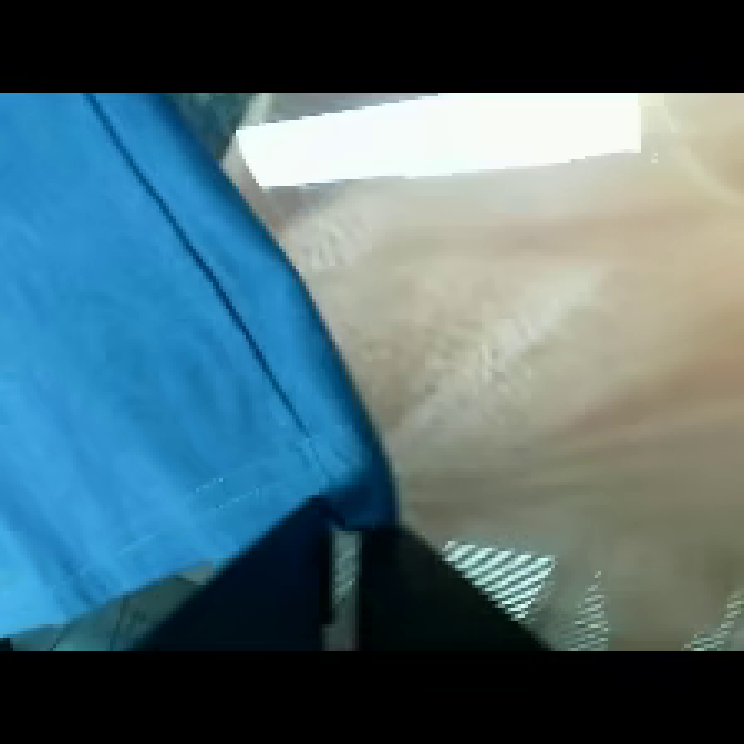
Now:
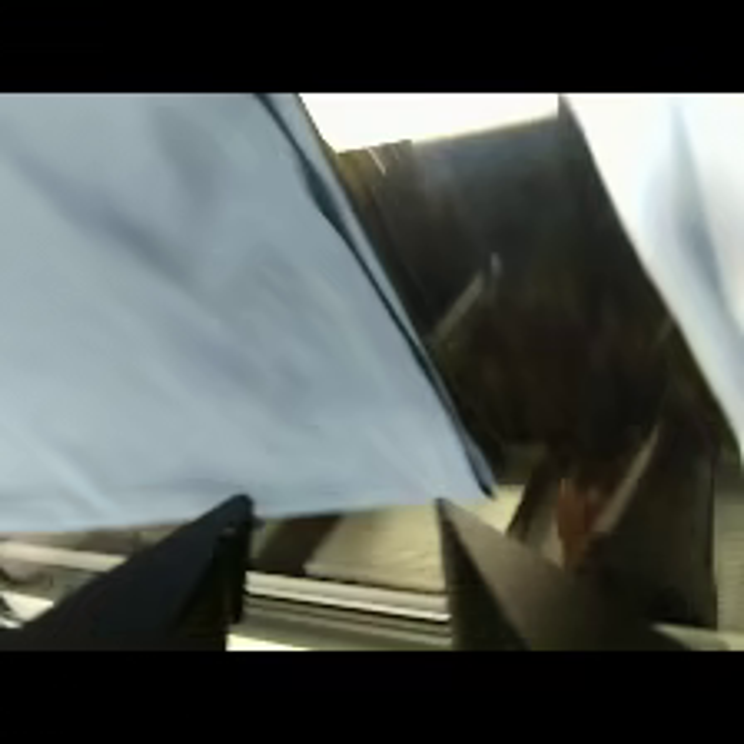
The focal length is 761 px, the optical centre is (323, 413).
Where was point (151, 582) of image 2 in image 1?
on the gripper
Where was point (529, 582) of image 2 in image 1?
on the gripper
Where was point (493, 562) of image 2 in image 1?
on the gripper
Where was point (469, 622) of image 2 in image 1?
on the gripper
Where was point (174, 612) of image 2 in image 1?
on the gripper
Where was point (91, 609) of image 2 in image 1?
on the gripper
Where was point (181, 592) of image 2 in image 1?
on the gripper
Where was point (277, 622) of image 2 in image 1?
out of view
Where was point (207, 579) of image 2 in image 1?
on the gripper
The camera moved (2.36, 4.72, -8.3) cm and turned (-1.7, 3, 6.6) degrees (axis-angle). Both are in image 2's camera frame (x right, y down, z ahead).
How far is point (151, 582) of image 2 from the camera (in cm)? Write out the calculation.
Match in image 1: it moves with the camera, so can't triangulate
Depth ≈ 14.3 cm
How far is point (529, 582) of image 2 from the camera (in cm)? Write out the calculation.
Match in image 1: it moves with the camera, so can't triangulate
Depth ≈ 14.8 cm
